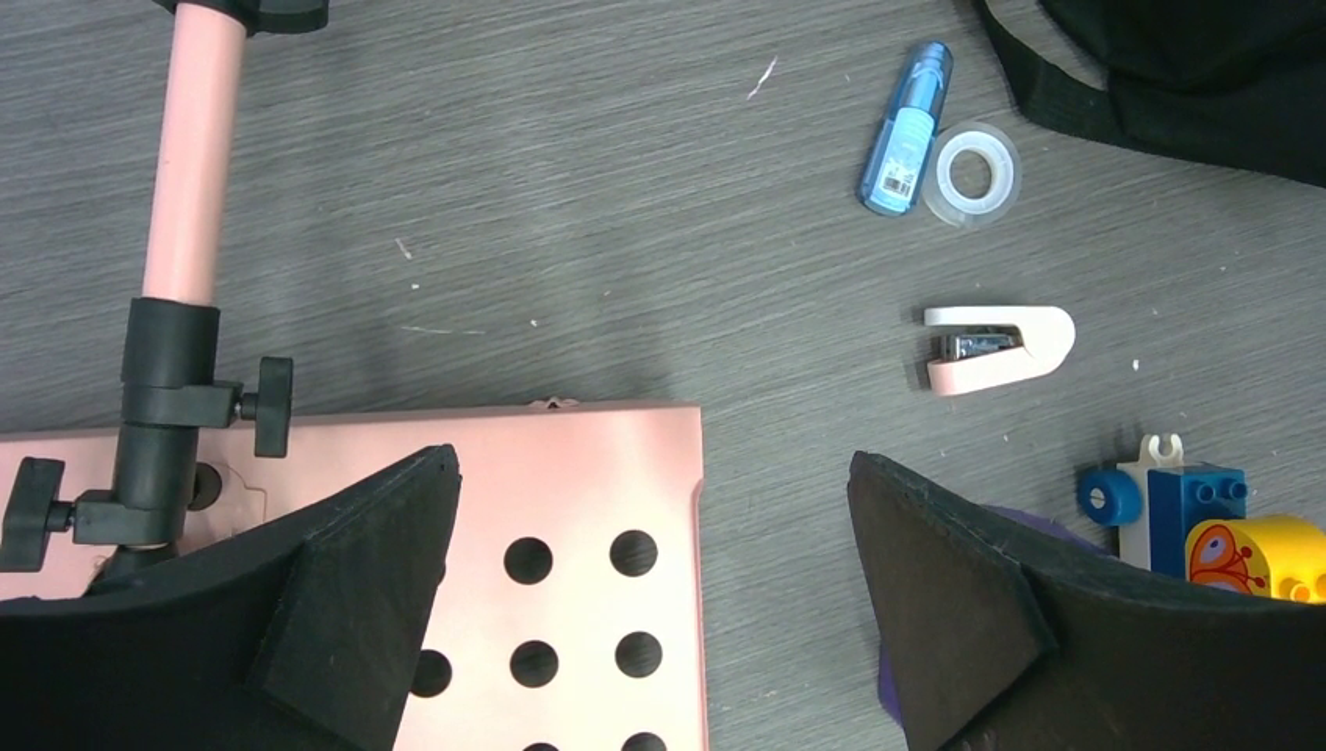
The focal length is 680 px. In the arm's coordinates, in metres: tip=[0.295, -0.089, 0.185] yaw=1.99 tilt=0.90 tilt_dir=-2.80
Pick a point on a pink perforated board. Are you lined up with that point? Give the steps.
Pink perforated board: pixel (594, 485)
Spot straight below the gripper: (622, 430)
Gap right in the image: about -0.011 m
Gap up in the image: about -0.022 m
Image right, in the arm's axes = (cos(yaw), sin(yaw)) = (cos(1.99), sin(1.99)) = (-0.407, 0.913)
Image up, in the arm's axes = (-sin(yaw), cos(yaw)) = (-0.913, -0.407)
Move = gap right * image right + gap up * image up = -0.011 * (-0.407, 0.913) + (-0.022) * (-0.913, -0.407) = (0.025, -0.001) m
New position = tip + move = (0.295, -0.089) + (0.025, -0.001) = (0.320, -0.090) m
Length of the move = sqrt(0.025^2 + (-0.001)^2) = 0.025 m
Lined up (within 0.02 m)? 0.025 >= 0.02, so no
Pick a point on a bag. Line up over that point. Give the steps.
Bag: pixel (1203, 63)
Spot straight below the gripper: (622, 430)
Gap right in the image: about 0.251 m
Gap up in the image: about 0.158 m
Image right, in the arm's axes = (cos(yaw), sin(yaw)) = (cos(1.99), sin(1.99)) = (-0.407, 0.913)
Image up, in the arm's axes = (-sin(yaw), cos(yaw)) = (-0.913, -0.407)
Move = gap right * image right + gap up * image up = 0.251 * (-0.407, 0.913) + 0.158 * (-0.913, -0.407) = (-0.246, 0.165) m
New position = tip + move = (0.295, -0.089) + (-0.246, 0.165) = (0.049, 0.076) m
Length of the move = sqrt((-0.246)^2 + 0.165^2) = 0.296 m
Lined up before moving (within 0.02 m)? 0.296 >= 0.02, so no
